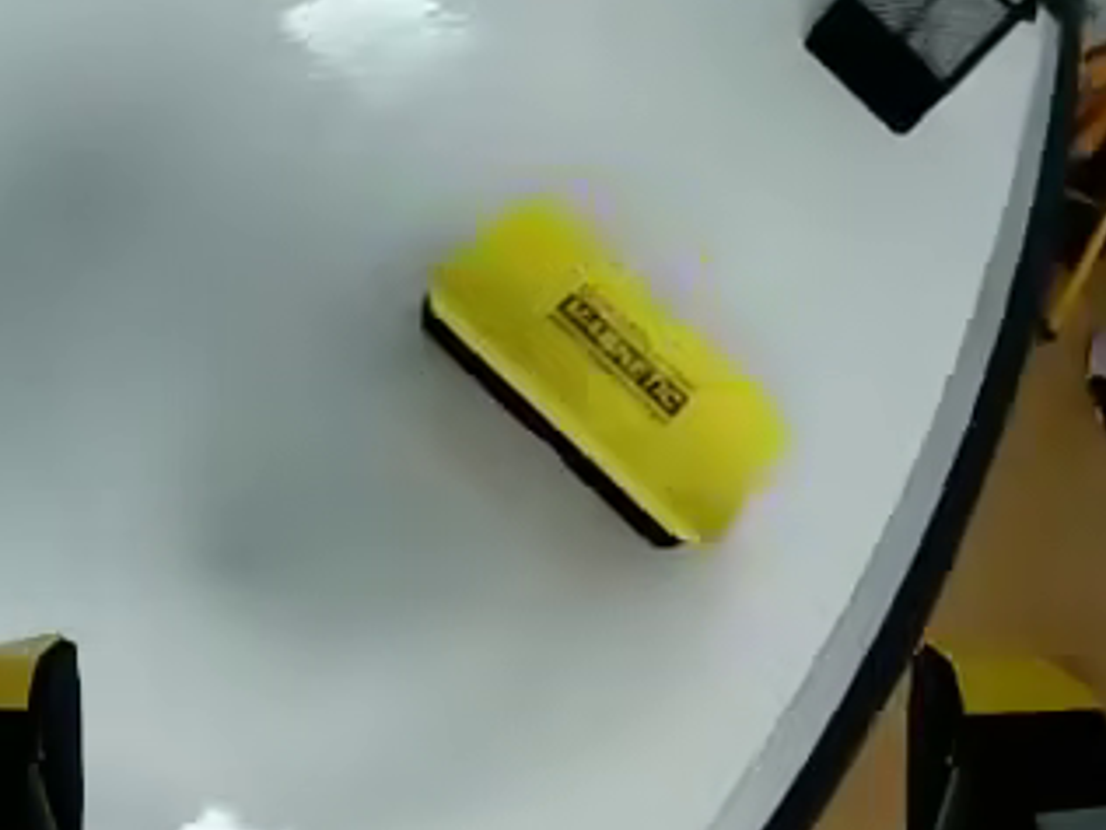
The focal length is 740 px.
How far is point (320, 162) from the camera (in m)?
0.241
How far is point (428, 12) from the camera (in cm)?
27.9
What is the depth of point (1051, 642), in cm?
109.3
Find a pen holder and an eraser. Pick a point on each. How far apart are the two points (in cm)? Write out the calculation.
Pen holder: at (922, 12), depth ≈ 27.7 cm
Eraser: at (603, 369), depth ≈ 20.4 cm
Gap in the image plane ≈ 23.1 cm
Depth gap = 27.7 − 20.4 = 7.3 cm
Distance = √(gap in the image plane² + depth gap²) = √(23.1² + 7.3²) = 24.2 cm
